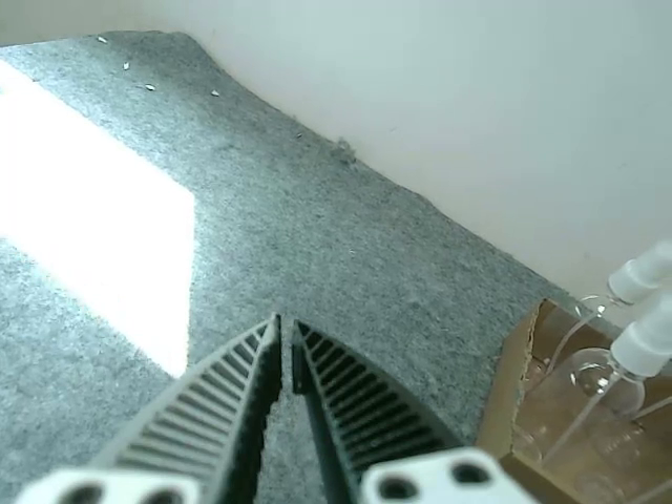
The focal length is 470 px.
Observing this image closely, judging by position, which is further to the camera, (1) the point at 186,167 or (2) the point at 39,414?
(1) the point at 186,167

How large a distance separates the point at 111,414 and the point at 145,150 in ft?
0.776

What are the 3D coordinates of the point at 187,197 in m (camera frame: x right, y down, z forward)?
(-0.115, -0.045, 0.372)

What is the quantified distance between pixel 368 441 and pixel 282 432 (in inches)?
7.21

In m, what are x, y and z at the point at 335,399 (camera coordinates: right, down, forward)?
(0.000, 0.029, 0.097)

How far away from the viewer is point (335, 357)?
11.2 centimetres

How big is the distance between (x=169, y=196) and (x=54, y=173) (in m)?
0.080

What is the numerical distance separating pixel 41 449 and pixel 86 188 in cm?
19.3

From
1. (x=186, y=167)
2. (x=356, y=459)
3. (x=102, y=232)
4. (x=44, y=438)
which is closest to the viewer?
(x=356, y=459)

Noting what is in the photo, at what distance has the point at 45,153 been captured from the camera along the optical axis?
1.176 ft

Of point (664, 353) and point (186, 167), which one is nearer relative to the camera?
point (664, 353)

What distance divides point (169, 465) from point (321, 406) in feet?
0.099

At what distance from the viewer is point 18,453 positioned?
0.700 ft

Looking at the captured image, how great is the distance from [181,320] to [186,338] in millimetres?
14

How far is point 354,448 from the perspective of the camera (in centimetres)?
8.5

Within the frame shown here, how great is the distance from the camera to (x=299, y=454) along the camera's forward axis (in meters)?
0.251

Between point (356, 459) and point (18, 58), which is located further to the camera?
point (18, 58)

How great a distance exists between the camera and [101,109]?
0.420 metres

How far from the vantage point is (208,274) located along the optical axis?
1.066 ft

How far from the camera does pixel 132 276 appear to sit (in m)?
0.303

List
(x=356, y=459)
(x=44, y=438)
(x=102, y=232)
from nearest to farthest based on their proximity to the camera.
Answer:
(x=356, y=459) → (x=44, y=438) → (x=102, y=232)

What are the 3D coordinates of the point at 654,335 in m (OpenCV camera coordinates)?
(0.158, 0.039, 0.234)

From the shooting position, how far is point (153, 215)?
34.7 cm
